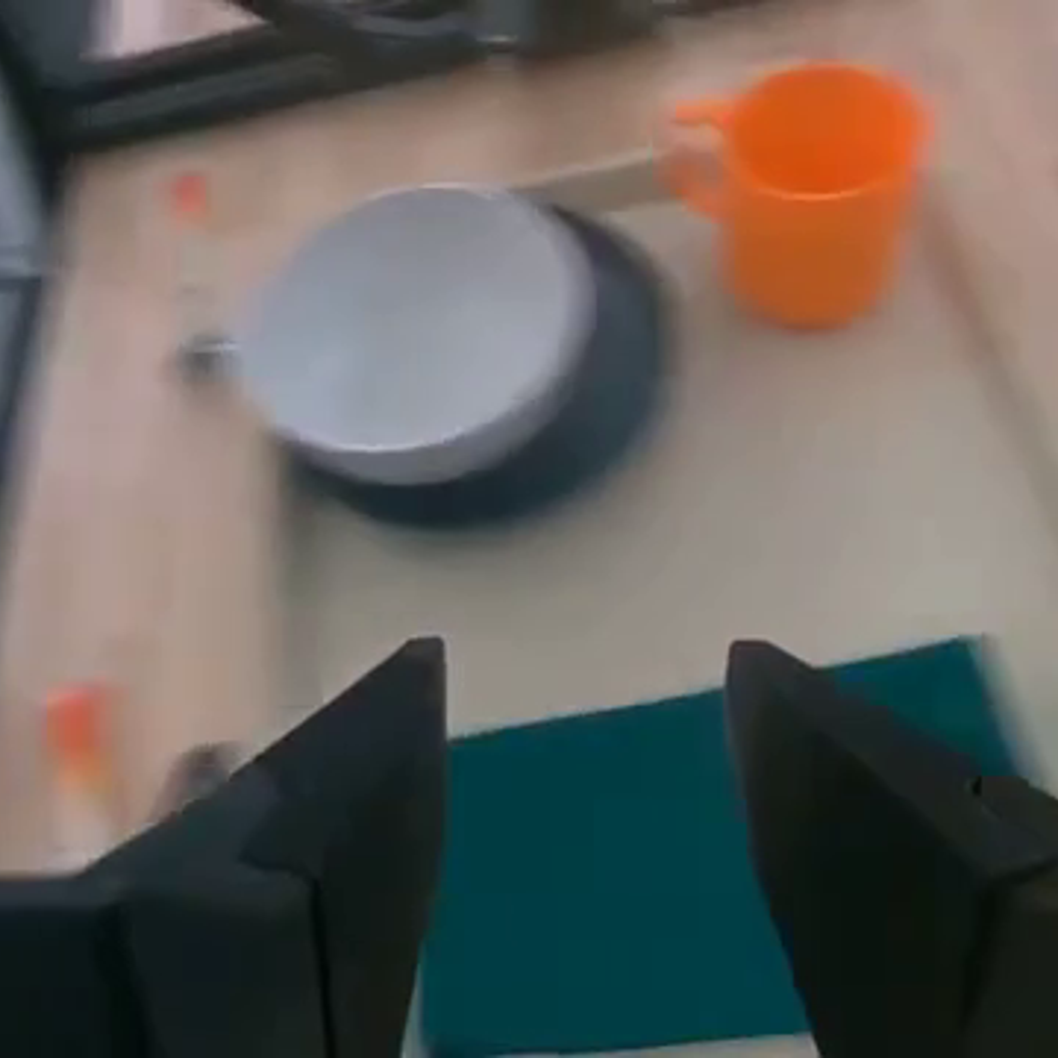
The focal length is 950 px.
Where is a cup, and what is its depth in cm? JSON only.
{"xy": [815, 268], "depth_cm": 42.6}
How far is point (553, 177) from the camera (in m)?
0.520
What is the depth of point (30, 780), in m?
0.419
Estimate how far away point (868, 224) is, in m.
0.405
